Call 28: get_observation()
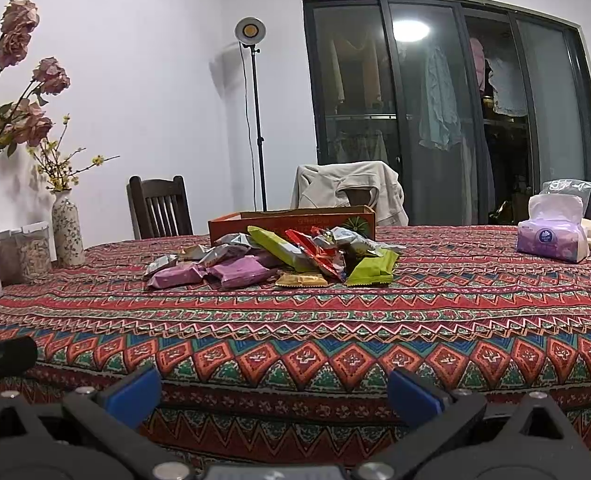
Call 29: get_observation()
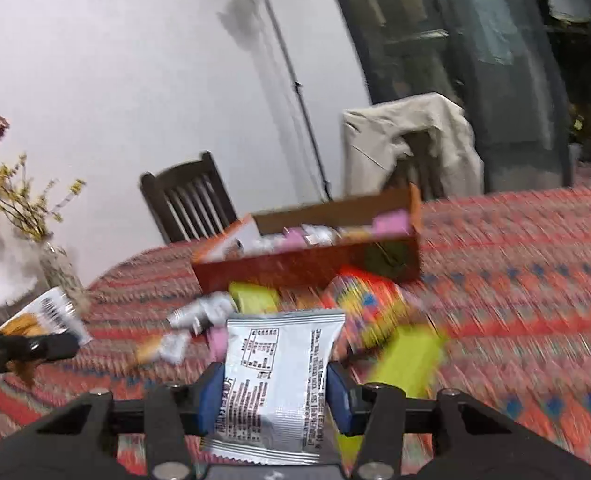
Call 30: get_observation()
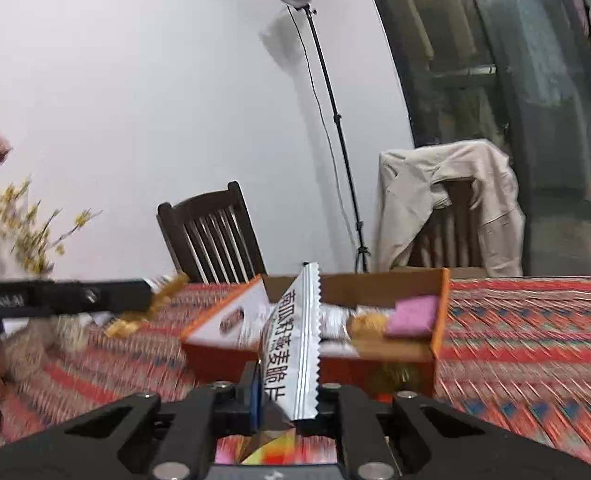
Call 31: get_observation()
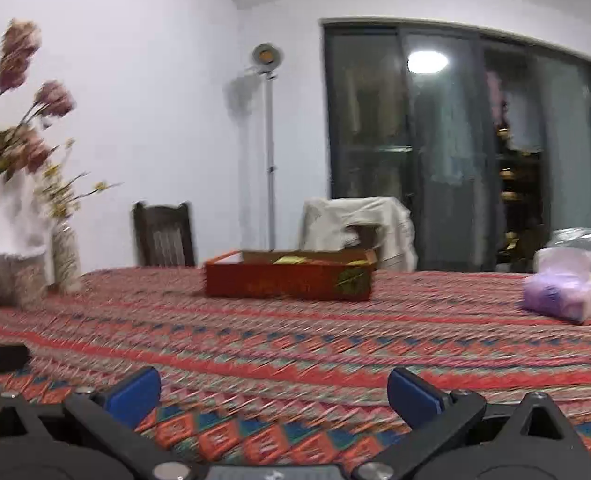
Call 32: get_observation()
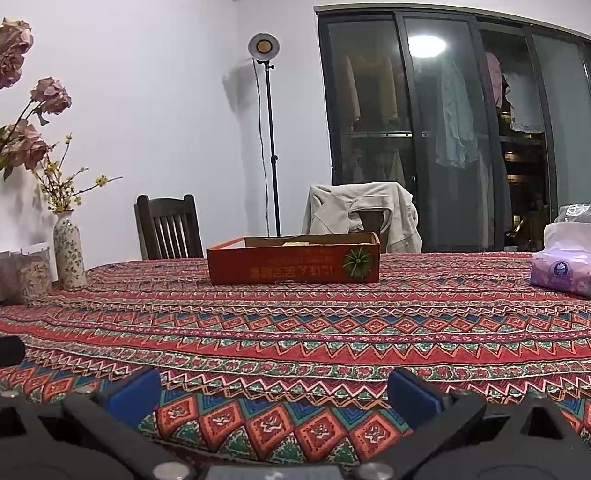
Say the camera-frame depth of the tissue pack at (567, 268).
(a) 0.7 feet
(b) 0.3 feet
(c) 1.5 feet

c

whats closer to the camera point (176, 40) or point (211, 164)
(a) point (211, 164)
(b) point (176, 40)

b

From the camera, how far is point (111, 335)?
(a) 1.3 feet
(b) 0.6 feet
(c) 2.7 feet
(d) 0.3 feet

a

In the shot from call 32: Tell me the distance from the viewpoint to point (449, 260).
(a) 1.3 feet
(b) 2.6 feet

b

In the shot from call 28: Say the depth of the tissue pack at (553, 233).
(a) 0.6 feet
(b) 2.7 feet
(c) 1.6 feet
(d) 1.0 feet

c

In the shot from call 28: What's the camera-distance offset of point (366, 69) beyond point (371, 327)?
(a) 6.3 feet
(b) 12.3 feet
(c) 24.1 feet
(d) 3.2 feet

a

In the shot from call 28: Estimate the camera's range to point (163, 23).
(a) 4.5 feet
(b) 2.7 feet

a

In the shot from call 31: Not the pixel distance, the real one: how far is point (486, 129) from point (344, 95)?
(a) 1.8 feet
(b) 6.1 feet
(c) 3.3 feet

c

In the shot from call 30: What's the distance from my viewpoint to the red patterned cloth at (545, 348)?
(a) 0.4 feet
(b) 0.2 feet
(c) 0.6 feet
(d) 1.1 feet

d

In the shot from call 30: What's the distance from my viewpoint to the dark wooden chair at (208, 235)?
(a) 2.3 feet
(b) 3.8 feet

b

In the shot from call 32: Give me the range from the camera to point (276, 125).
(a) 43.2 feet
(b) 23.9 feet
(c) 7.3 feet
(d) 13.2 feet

c

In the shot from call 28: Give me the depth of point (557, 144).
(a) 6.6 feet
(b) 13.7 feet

a

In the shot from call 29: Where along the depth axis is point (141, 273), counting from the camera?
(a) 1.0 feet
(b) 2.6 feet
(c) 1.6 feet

b

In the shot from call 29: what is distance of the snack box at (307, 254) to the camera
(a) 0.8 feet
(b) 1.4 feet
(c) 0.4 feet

b

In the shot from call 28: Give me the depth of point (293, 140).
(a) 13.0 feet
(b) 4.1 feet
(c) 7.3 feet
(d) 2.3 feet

c

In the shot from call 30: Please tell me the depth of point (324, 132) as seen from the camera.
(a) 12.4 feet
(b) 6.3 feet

b

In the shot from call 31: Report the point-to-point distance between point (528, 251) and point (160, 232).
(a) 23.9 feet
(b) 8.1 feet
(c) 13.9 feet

b

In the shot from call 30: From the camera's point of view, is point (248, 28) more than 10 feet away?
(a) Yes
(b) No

b

